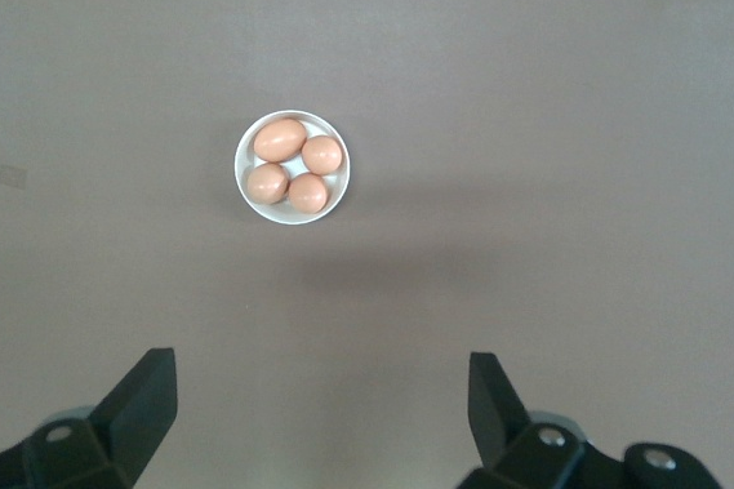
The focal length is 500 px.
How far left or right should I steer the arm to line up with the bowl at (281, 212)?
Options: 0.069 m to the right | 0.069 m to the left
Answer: 0.069 m to the left
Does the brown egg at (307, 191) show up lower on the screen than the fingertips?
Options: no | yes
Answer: no
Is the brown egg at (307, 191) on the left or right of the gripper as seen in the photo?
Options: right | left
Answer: left
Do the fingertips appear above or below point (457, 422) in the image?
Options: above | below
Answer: above
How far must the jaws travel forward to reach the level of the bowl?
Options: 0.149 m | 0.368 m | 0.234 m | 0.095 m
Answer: 0.368 m
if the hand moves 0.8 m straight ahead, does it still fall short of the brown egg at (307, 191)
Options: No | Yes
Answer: No
